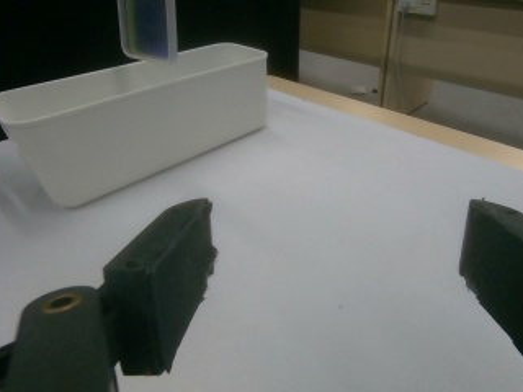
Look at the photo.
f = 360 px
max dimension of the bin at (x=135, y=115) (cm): 25.9
